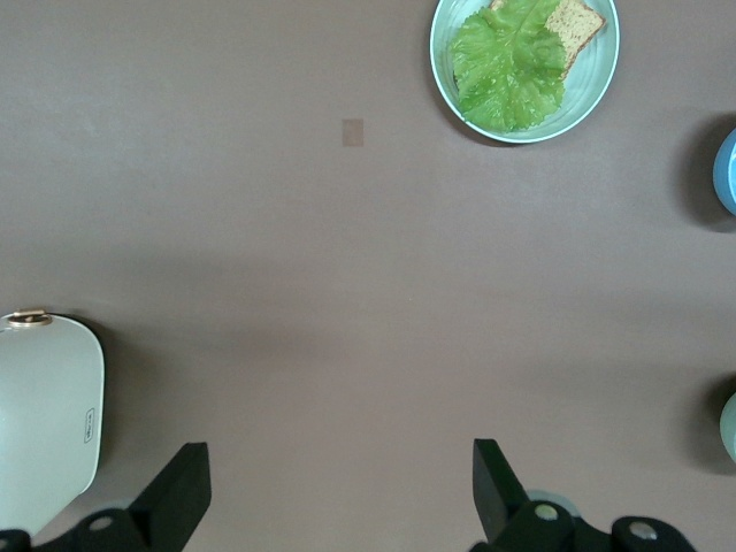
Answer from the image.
Relative to the spot at (435, 69), the spot at (606, 513) is further back by 11 cm.
Relative to the spot at (61, 83), the spot at (699, 519) is further back by 8 cm.
From where the picture was taken, the spot at (712, 439) is about 56 cm away.
The spot at (499, 442) is at a depth of 56 cm.
Measured point to point, the spot at (499, 442) and the spot at (606, 513) are 18 cm apart.
The depth at the spot at (113, 114) is 50 cm.
The distance separating the spot at (712, 439) and the spot at (113, 114) is roughly 82 cm.
